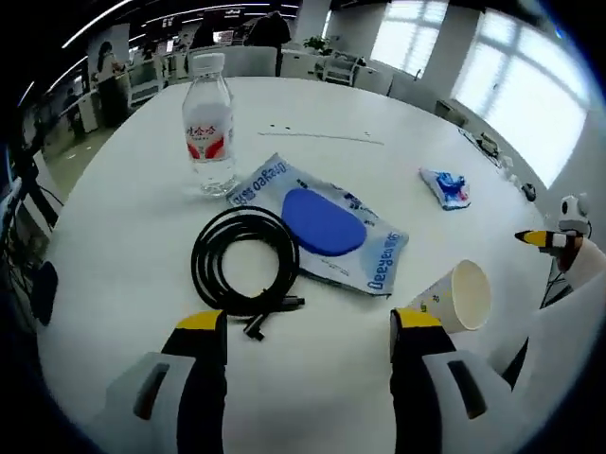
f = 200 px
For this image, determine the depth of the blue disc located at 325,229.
By my estimate, the blue disc located at 325,229 is 227 millimeters from the camera.
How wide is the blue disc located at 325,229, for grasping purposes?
Side to side, the width of the blue disc located at 325,229 is about 100 millimeters.
